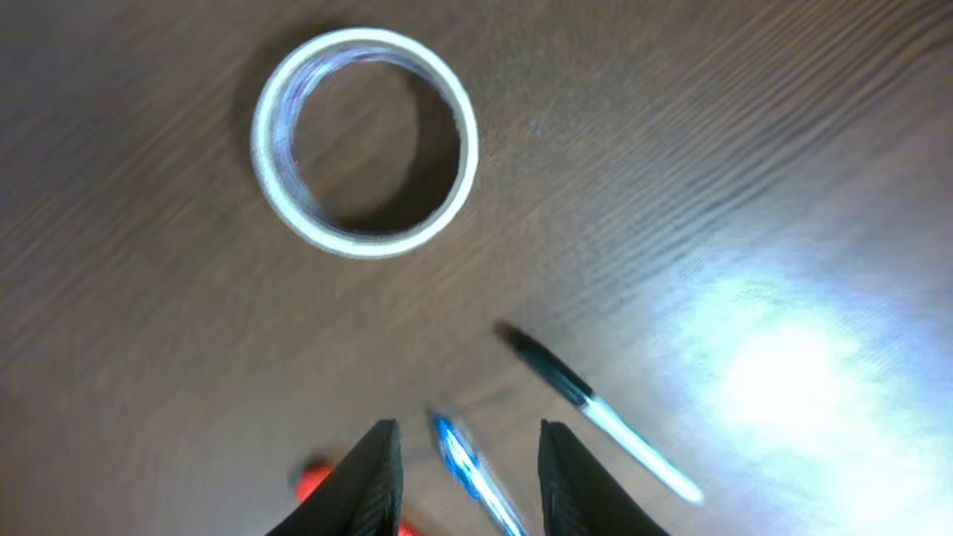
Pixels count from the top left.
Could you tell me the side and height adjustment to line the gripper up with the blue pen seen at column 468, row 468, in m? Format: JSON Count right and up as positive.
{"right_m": -0.003, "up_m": -0.127}
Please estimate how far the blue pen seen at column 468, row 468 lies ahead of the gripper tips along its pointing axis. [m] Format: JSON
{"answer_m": 0.111}
